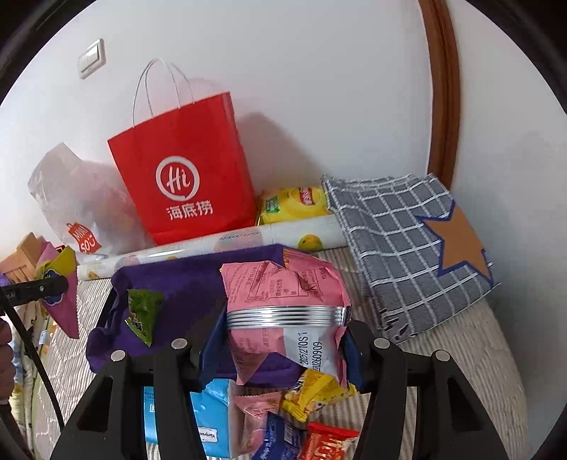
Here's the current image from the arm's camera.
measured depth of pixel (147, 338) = 26.1 cm
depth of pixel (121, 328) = 28.4 cm
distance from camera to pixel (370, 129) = 40.2 cm
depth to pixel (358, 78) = 32.6 cm
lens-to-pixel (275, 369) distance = 20.2 cm
